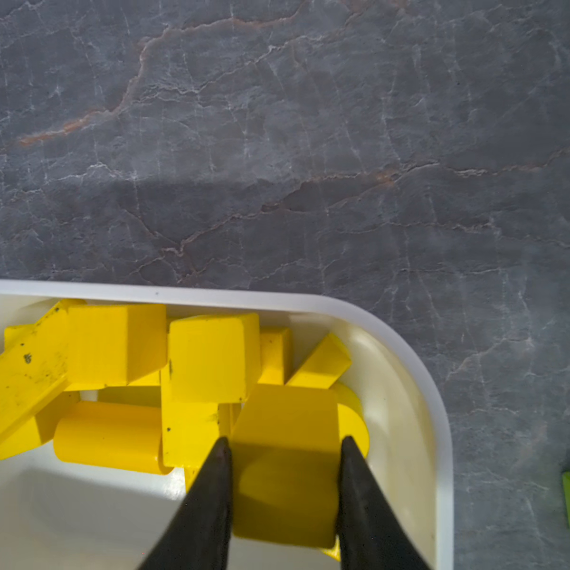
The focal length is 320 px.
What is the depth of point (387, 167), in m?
0.17
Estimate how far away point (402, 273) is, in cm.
17.1
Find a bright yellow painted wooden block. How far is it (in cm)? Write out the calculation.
Location: (215, 349)
Edge pixels: (213, 316), (216, 402)
Apparent span = sqrt((216 - 213)^2 + (402 - 316)^2) = 86 px
Actual span ≈ 3.1 cm
Depth = focal length * actual span / apparent span = 320 * 3.1 / 86 = 11.5 cm
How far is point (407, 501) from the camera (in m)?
0.13
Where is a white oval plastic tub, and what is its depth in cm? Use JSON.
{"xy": [25, 511], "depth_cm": 19.7}
